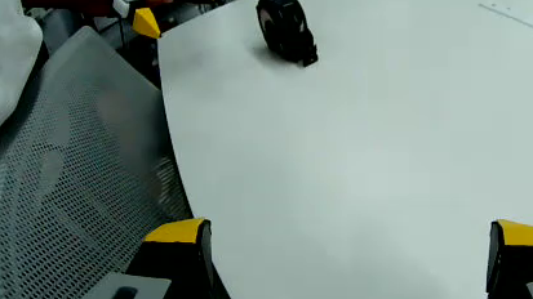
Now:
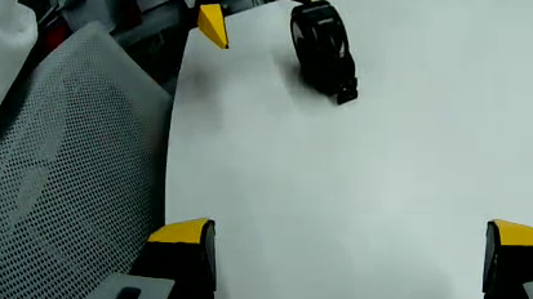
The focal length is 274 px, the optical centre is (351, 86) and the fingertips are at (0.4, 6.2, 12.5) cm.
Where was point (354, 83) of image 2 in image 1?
[314, 49]
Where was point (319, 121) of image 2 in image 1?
[288, 86]
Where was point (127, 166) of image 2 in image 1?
[131, 148]
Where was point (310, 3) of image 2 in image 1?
out of view
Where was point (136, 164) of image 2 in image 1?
[140, 141]
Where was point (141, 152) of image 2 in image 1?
[142, 132]
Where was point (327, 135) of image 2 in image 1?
[296, 100]
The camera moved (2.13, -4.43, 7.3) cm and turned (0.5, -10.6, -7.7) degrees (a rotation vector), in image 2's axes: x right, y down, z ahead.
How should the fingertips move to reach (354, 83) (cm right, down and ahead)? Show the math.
Match in image 1: (314, 49)
Lens distortion: small
Without the rotation = (314, 49) rotated by (-0.5, 10.6, 7.7) degrees = (370, 50)
Disparity in y = 50 - 83 = -33 px
Pixels from centre = 50 - 86 = -36 px
Depth = (focal length * move down - pixels from centre * move ahead) / disparity = (274 * (-4.43) - (-36) * 7.3) / (-33) = (-1213.82 - (-262.8)) / (-33) = -951.02 / (-33) = 28.8 cm
Right of the camera = (x - centre x) * depth / focal length = (354 - 351) * 28.8 / 274 = 0.3 cm
Down from the camera = (y - centre y) * depth / focal length = (83 - 86) * 28.8 / 274 = -0.3 cm
From the fingertips = (right, down, depth) - fingertips = (0.3, -0.3, 28.8) - (0.4, 6.2, 12.5) = (-0.1, -6.5, 16.3) cm
Between the fingers? no
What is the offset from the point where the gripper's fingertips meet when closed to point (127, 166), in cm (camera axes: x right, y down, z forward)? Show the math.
Match in image 1: (131, 148)
Lens distortion: too large to triangulate
Estimated depth ~ 19.6 cm
Right of the camera ~ -22.5 cm
Down from the camera ~ 8.0 cm
From the fingertips = (right, down, depth) - fingertips = (-22.5, 8.0, 19.6) - (0.4, 6.2, 12.5) = (-22.9, 1.8, 7.1) cm
Between the fingers? no
